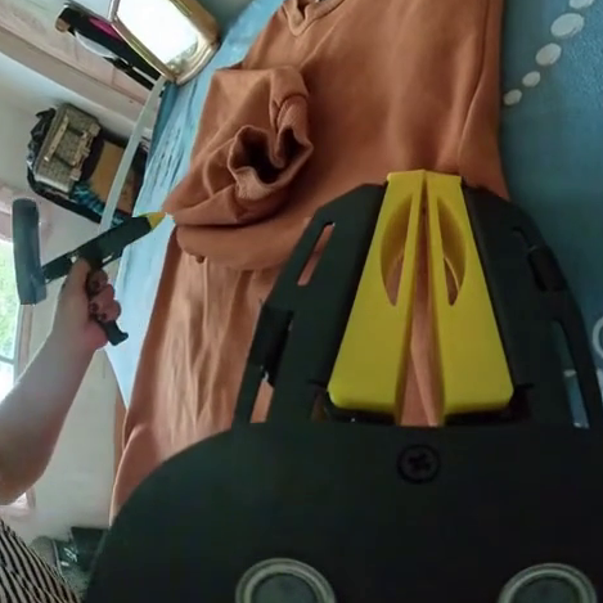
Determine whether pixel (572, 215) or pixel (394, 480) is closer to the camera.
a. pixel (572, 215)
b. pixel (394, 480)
b
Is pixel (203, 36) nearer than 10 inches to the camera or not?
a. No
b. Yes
a
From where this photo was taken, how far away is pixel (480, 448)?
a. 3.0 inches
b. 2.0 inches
b
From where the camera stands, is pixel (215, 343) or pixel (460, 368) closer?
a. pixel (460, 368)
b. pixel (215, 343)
a
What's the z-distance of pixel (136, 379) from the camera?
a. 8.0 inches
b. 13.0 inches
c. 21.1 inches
c
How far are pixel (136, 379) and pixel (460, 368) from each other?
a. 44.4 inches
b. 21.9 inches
b
